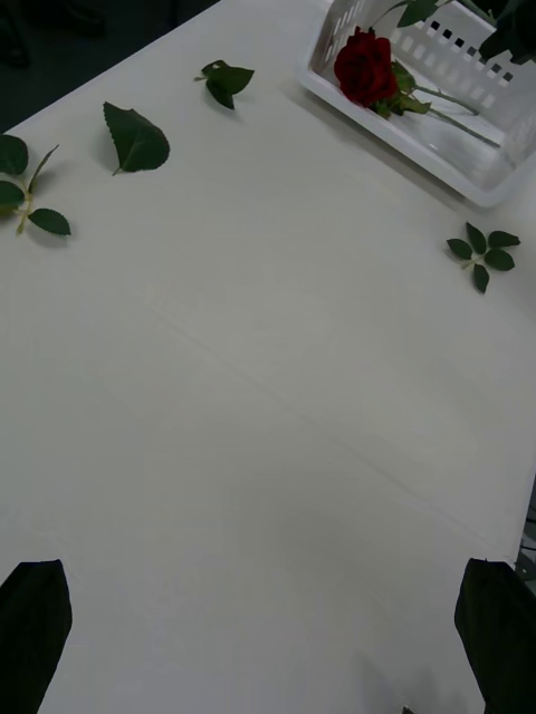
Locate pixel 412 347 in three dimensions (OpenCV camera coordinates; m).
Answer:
(0.180, -0.012, 0.535)

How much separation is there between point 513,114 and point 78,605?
3.116 ft

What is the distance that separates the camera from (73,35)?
5.234ft

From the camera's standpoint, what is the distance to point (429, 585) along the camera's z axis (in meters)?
0.425

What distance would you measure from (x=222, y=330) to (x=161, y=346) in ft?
0.221

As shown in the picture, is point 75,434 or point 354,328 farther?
point 354,328

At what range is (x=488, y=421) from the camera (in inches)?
20.70

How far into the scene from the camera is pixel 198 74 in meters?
0.620

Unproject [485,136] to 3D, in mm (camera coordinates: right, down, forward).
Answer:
(383, -386, 756)

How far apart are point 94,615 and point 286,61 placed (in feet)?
2.556

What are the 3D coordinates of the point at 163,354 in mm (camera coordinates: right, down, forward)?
(-102, -3, 439)

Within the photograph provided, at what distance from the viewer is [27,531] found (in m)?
0.347

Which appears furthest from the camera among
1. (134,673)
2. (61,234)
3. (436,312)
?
(436,312)

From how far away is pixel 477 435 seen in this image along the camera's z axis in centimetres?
51.2

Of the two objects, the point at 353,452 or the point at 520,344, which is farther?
the point at 520,344

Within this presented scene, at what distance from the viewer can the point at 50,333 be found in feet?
1.359

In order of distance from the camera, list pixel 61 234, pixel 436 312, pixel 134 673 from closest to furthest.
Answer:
pixel 134 673
pixel 61 234
pixel 436 312

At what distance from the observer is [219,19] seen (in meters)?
0.686

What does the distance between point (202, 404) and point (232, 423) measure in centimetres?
3.5

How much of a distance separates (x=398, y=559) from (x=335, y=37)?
73.0 cm

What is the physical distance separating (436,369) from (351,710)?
0.356 meters

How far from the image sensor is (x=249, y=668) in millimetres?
354

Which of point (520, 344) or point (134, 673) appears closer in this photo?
point (134, 673)
